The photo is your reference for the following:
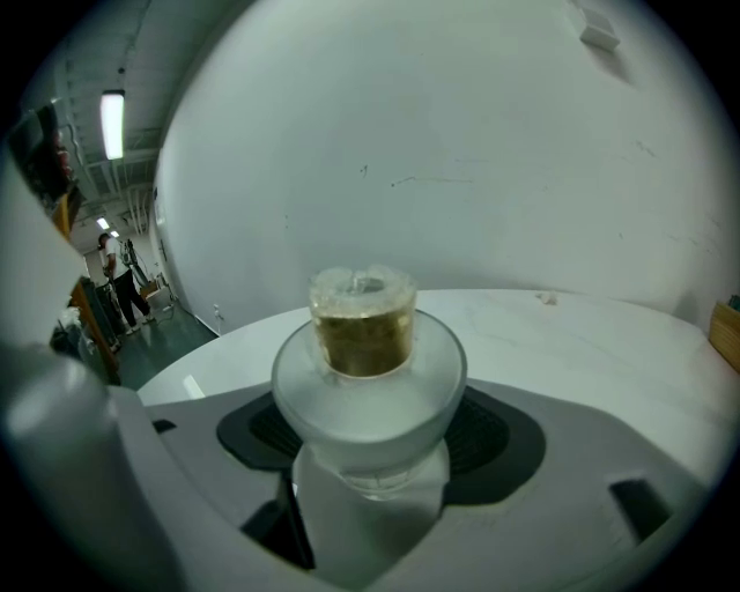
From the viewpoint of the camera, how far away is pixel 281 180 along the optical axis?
39.6 cm

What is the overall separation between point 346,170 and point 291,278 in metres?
0.346

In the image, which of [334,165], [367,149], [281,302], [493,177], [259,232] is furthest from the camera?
[281,302]

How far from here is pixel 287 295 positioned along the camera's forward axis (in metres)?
0.559

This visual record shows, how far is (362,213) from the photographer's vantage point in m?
0.348

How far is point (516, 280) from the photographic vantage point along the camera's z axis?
0.886 ft

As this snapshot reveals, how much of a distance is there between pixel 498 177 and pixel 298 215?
44.6cm

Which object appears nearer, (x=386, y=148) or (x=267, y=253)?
(x=386, y=148)

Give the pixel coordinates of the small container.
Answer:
(368, 348)

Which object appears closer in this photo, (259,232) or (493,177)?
(493,177)

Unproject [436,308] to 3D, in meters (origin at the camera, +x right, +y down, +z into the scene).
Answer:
(0.096, 0.023, 0.245)

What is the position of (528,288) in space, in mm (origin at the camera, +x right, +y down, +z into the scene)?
(298, -7, 262)

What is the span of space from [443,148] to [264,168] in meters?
0.482

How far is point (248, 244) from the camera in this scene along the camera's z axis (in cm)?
55.6

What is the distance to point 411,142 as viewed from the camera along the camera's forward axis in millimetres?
255

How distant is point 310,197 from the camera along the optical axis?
381mm

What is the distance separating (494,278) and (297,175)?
500 mm

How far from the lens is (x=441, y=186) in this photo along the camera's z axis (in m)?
0.269
